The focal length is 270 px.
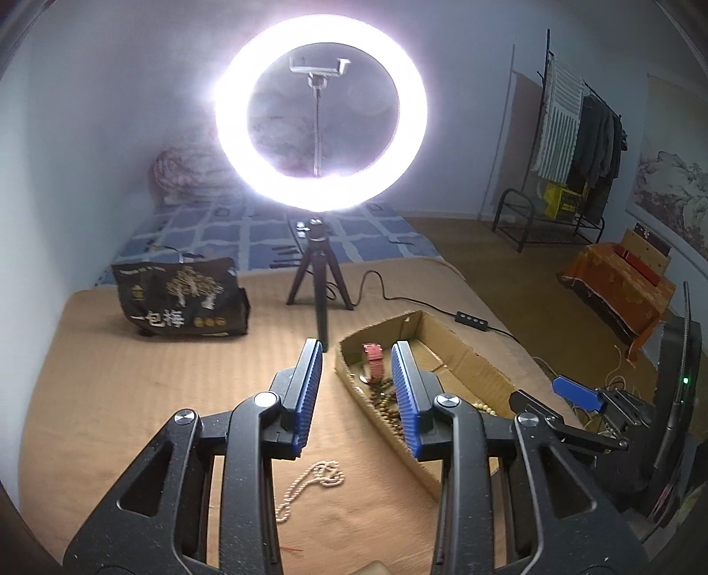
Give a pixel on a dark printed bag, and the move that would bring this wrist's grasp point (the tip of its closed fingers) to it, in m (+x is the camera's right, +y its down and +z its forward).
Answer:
(178, 296), offset (-0.280, -0.007, 0.237)

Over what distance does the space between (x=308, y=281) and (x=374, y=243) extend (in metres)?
0.282

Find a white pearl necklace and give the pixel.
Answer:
(326, 481)

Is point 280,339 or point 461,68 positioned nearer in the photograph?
point 280,339

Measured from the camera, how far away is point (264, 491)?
0.047m

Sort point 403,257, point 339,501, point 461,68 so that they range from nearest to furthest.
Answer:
point 339,501
point 403,257
point 461,68

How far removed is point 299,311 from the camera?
1.644 feet

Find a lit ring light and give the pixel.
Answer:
[320,121]

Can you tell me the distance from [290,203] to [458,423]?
1.094 feet

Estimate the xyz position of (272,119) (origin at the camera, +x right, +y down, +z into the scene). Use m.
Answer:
(-0.103, -0.200, 0.287)

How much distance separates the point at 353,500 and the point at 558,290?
5.408 feet

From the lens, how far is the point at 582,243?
213.8cm

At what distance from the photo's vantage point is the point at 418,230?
175.6 cm

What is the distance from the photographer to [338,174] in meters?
0.334

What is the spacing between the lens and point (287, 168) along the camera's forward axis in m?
0.324

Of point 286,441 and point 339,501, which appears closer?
point 286,441

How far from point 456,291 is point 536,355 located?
2.091ft

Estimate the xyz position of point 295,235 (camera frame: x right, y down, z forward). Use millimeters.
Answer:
(-177, -131, 789)

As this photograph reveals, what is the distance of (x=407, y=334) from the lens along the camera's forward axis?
450mm

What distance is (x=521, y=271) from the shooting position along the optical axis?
1447mm
